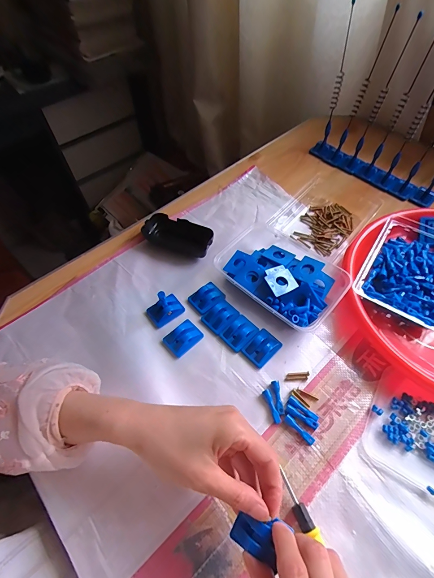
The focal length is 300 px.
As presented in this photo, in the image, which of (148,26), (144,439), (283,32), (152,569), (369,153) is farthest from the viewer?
(148,26)

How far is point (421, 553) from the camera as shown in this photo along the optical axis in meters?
0.278

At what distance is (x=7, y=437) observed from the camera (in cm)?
25.7

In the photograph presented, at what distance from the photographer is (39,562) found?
0.291 metres

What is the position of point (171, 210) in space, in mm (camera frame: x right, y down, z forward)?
(-80, -136, 528)

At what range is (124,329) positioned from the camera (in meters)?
0.403

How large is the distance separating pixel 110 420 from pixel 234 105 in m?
0.875

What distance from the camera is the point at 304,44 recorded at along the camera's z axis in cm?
75.3

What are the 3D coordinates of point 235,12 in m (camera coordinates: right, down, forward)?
(0.045, -0.684, 0.751)

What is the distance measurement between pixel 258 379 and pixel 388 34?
54.5 centimetres

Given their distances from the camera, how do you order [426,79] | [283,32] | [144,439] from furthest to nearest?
[283,32] → [426,79] → [144,439]

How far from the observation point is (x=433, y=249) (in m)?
0.457

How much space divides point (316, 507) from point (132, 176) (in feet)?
4.040

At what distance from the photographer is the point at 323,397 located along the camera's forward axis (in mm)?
357

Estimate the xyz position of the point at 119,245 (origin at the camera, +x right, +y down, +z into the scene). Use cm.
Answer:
(-15.8, -7.0, 49.4)

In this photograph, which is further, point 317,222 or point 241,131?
point 241,131

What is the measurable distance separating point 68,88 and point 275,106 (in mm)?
642

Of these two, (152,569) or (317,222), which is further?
(317,222)

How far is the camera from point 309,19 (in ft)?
2.349

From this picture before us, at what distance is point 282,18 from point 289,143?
1.107 feet

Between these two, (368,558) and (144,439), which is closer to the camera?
(144,439)

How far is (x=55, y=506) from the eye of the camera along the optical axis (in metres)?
0.305

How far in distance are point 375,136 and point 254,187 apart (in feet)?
0.743
